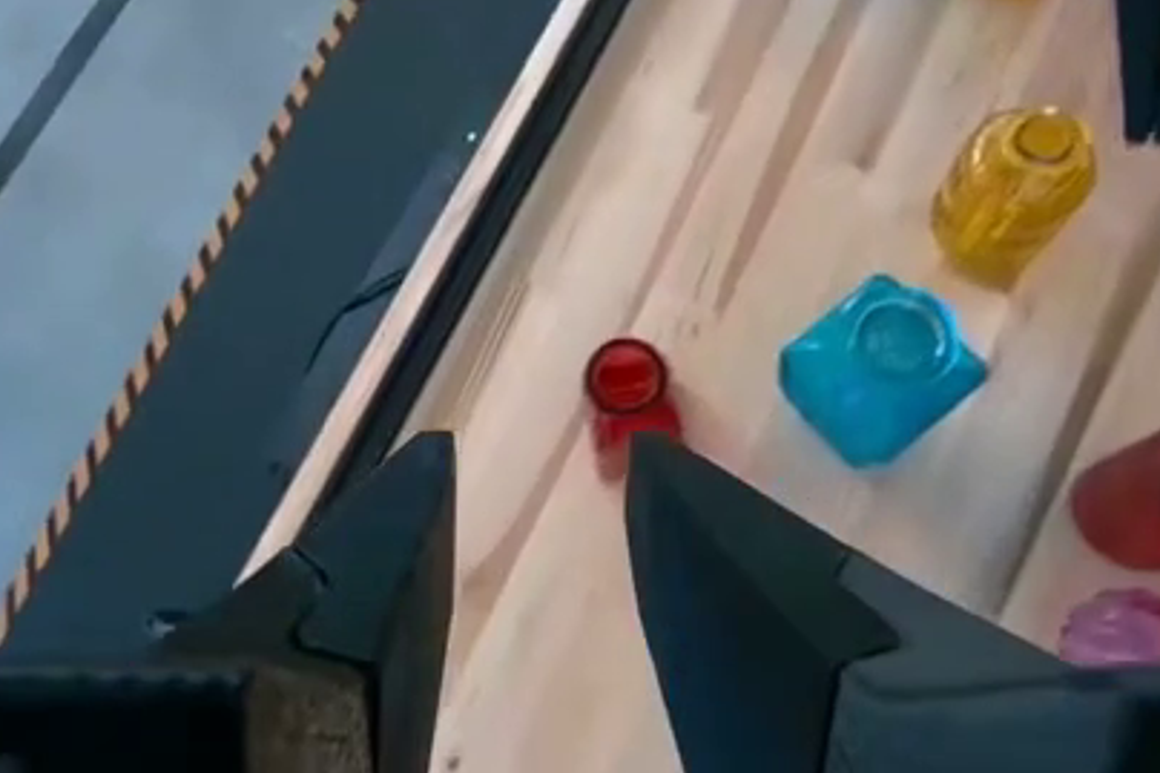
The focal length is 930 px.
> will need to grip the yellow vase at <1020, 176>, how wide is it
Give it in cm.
6.0 cm or so.
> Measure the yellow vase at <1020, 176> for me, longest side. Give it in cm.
Approximately 9.9 cm.
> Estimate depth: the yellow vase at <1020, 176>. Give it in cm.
About 43.3 cm from the camera.
